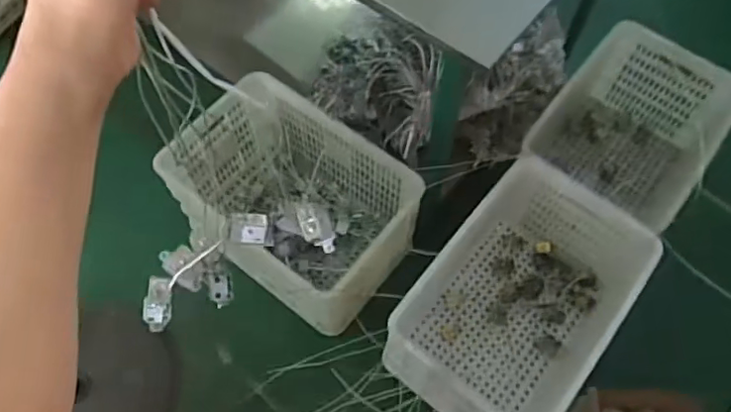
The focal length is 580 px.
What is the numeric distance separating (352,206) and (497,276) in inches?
15.85

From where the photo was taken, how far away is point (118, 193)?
125.2cm

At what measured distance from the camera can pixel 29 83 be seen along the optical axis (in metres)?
0.252

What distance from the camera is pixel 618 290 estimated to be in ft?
4.097

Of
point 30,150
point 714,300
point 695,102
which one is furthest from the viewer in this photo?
point 695,102

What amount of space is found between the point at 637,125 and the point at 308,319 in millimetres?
959

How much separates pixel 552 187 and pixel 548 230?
120 millimetres

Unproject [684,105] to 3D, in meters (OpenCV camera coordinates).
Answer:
(0.770, -0.242, 1.390)

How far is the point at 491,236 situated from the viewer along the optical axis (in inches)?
56.10

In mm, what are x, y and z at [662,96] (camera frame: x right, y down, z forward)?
(737, -272, 1431)

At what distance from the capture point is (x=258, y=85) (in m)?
1.309

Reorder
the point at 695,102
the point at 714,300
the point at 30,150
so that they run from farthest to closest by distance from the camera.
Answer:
the point at 695,102
the point at 714,300
the point at 30,150

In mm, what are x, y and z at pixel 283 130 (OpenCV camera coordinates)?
(-205, -190, 1448)

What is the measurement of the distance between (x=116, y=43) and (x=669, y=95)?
4.751 ft

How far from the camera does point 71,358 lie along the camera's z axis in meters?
0.276

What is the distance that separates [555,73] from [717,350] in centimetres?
70.0

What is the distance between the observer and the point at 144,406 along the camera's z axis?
51.04 inches

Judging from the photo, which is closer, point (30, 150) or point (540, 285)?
point (30, 150)

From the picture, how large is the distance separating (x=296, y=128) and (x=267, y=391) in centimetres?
62.9

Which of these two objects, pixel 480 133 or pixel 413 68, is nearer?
pixel 413 68

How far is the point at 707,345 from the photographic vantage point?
124.3 centimetres

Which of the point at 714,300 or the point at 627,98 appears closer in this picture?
the point at 714,300

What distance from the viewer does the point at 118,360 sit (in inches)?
50.83
